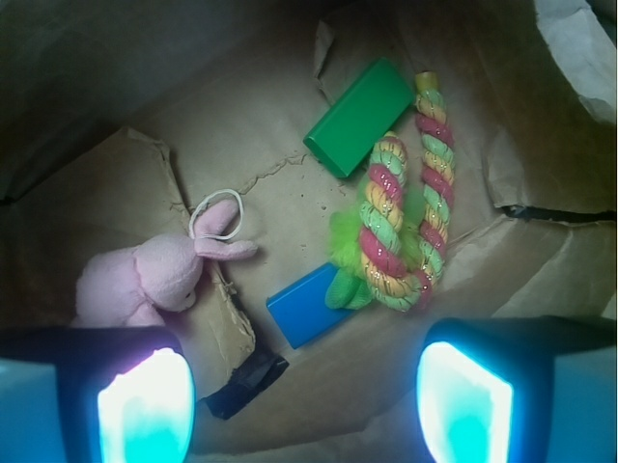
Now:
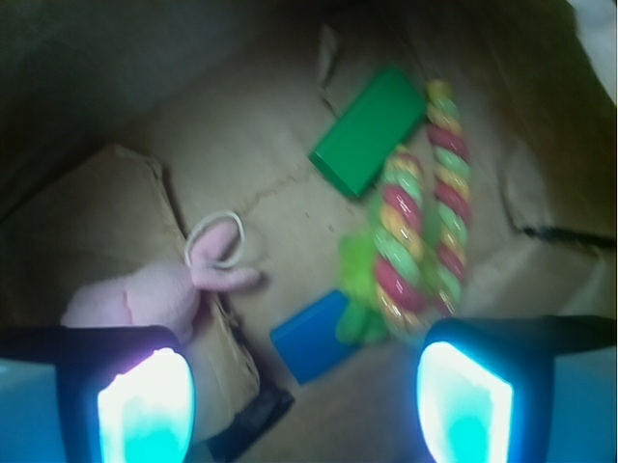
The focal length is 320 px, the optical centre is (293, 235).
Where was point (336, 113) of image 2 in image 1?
[330, 101]
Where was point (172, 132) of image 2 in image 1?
[179, 117]
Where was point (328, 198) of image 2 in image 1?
[322, 180]
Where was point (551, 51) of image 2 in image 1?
[524, 43]
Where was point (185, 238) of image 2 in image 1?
[190, 214]
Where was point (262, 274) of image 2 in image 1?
[259, 247]
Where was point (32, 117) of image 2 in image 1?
[53, 100]
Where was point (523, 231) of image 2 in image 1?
[502, 210]
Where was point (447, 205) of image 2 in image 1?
[432, 188]
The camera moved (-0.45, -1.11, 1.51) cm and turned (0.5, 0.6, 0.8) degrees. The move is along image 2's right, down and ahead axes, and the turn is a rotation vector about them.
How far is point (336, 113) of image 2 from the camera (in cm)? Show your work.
Match in image 1: (330, 101)
Lens distortion: small
With the camera's turn undone = (330, 101) rotated by (-0.5, -0.6, -0.8) degrees = (325, 104)
Disparity in x = 325 - 336 = -11 px
Pixels from centre = 325 - 293 = 32 px
Depth = (focal length * move right - pixels from centre * move ahead) / disparity = (320 * (-0.45) - 32 * 1.51) / (-11) = (-144 - 48.32) / (-11) = -192.32 / (-11) = 17.5 cm
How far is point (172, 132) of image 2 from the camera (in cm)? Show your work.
Match in image 1: (179, 117)
Lens distortion: small
With the camera's turn undone = (179, 117) rotated by (-0.5, -0.6, -0.8) degrees = (174, 121)
Disparity in y = 121 - 132 = -11 px
Pixels from centre = 121 - 235 = -114 px
Depth = (focal length * move down - pixels from centre * move ahead) / disparity = (320 * (-1.11) - (-114) * 1.51) / (-11) = (-355.2 - (-172.14)) / (-11) = -183.06 / (-11) = 16.6 cm
